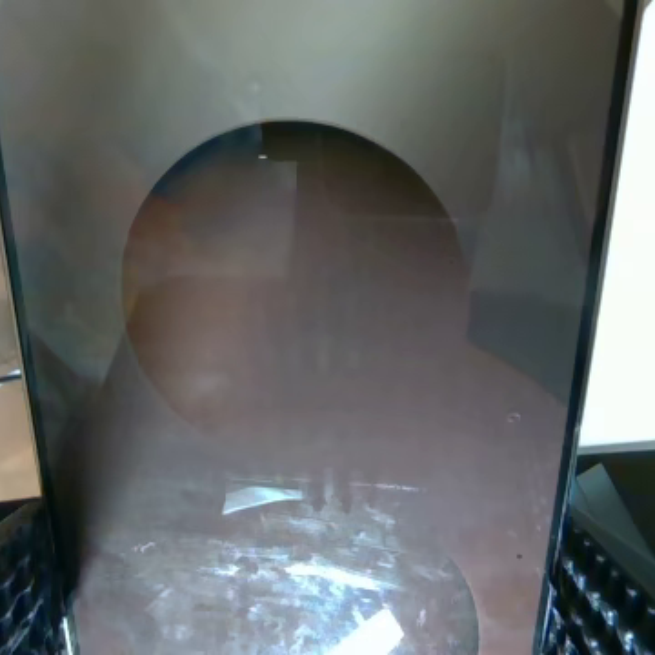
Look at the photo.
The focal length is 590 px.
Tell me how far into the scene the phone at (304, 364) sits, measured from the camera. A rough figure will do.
Maybe 81 millimetres.
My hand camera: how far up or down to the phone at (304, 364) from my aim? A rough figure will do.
Offset is 32 millimetres up.
